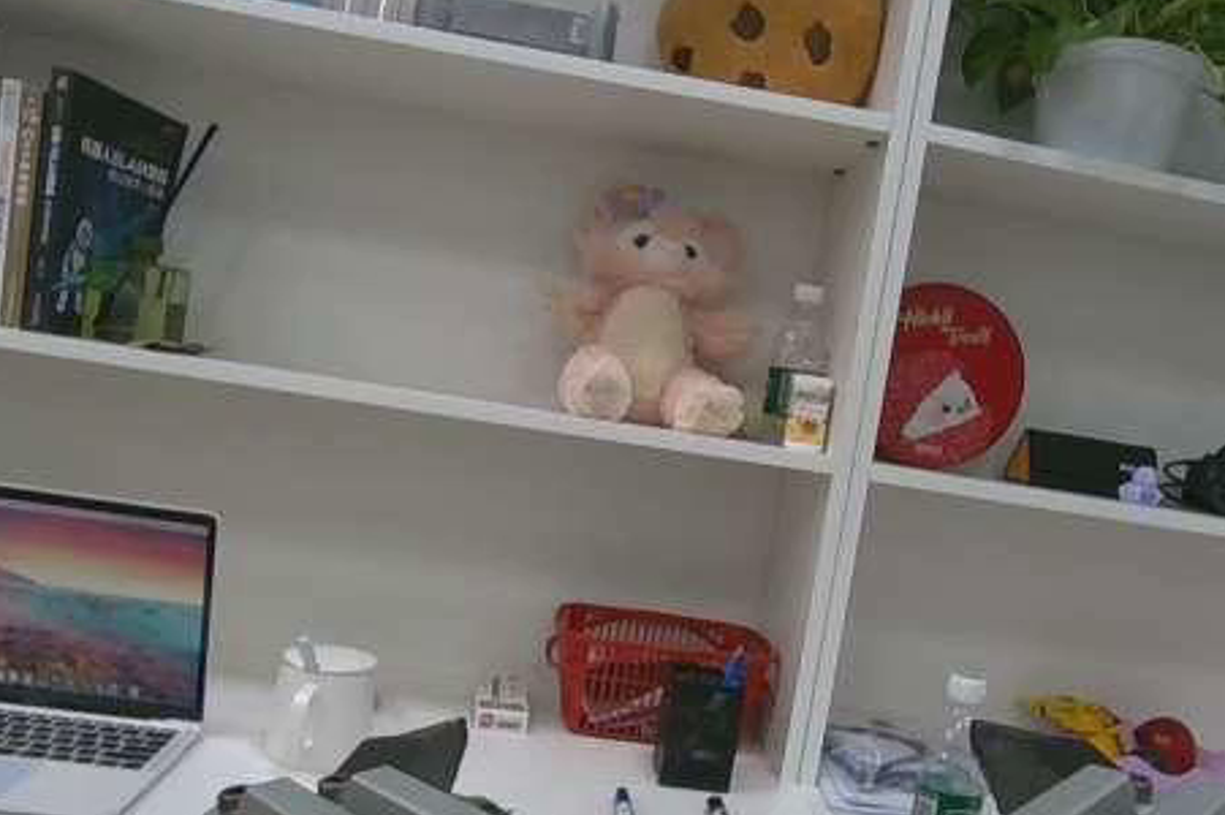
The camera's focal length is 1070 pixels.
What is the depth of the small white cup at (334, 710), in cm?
92.8
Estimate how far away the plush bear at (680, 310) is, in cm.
119.1
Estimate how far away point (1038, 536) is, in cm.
136.5
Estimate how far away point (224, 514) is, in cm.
126.2
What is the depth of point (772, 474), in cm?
132.3
